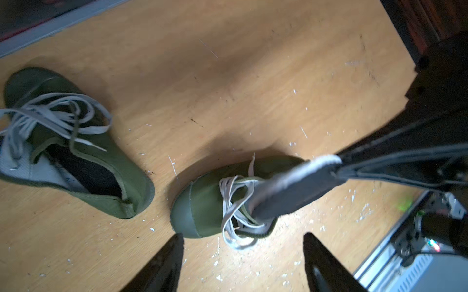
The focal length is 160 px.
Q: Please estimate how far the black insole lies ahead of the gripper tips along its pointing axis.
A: The black insole is 133 millimetres ahead.
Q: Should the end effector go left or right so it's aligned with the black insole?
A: Left, that's it.
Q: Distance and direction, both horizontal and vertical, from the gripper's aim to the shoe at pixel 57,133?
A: 226 millimetres left and 11 millimetres up should do it.
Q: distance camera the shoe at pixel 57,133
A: Approximately 204 millimetres.
